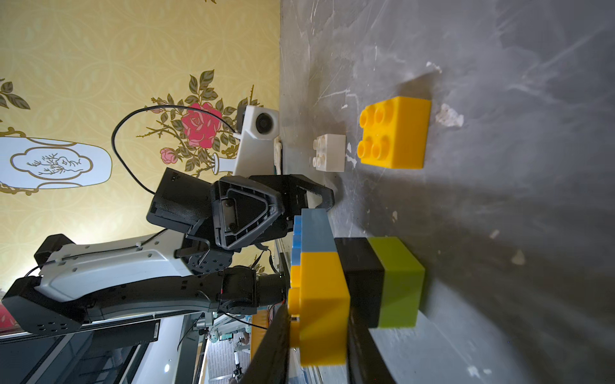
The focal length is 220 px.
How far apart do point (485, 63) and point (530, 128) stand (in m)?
0.028

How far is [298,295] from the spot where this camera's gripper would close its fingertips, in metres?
0.017

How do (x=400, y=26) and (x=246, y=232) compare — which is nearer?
(x=400, y=26)

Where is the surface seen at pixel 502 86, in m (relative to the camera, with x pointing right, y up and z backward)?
(0.063, 0.034, -0.073)

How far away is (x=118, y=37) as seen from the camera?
575 mm

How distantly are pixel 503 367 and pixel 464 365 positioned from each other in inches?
0.67

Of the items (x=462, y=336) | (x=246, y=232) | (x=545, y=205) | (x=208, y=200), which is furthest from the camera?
(x=208, y=200)

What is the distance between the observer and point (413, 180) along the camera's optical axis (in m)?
0.113

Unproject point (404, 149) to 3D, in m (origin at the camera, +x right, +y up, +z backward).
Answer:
(0.042, 0.019, -0.103)

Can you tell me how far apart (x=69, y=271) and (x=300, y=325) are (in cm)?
38.9

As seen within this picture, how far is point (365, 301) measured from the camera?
10.2 centimetres

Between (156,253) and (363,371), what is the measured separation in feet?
1.068

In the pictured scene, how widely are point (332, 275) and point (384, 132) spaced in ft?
0.222

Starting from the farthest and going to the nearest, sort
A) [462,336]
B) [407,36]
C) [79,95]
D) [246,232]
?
[79,95]
[246,232]
[407,36]
[462,336]

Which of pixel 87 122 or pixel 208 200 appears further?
pixel 87 122

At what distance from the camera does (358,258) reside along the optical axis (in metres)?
0.110

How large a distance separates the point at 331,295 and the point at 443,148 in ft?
0.247

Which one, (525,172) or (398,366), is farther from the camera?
(398,366)

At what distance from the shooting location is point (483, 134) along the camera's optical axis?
0.079 meters

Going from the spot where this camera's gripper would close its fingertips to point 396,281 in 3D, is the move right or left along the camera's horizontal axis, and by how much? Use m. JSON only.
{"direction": "right", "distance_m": 0.037}

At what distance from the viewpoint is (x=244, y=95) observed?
684mm

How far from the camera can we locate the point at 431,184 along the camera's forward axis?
102mm

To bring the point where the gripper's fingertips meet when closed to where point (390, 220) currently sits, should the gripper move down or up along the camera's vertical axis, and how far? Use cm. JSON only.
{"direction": "up", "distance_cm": 3.5}

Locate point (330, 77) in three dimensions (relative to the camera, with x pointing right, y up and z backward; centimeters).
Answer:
(1.5, 10.8, -21.7)

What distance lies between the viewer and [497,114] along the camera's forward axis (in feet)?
0.244

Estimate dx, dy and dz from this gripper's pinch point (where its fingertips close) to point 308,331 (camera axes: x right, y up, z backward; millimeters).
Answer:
(-3, 2, 14)

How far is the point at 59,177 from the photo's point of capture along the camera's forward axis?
0.597 m
